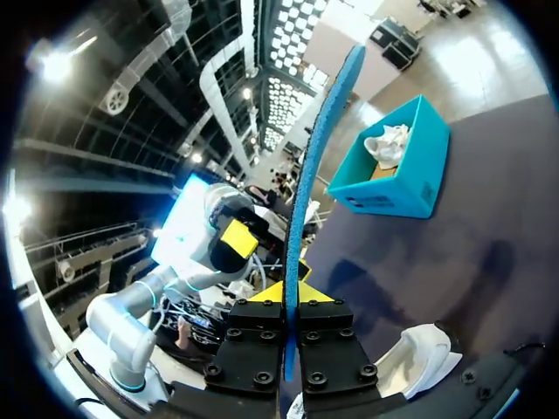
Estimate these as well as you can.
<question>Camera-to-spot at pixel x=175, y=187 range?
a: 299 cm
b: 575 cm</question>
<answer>b</answer>
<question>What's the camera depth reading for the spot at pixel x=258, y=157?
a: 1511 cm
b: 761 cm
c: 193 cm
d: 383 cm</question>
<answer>b</answer>
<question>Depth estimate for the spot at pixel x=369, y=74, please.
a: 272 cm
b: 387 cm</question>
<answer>b</answer>
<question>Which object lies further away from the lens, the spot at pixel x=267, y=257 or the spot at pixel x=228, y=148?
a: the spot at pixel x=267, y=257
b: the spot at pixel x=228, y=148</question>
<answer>b</answer>
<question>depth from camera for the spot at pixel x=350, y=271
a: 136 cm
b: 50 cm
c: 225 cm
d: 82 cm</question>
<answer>b</answer>
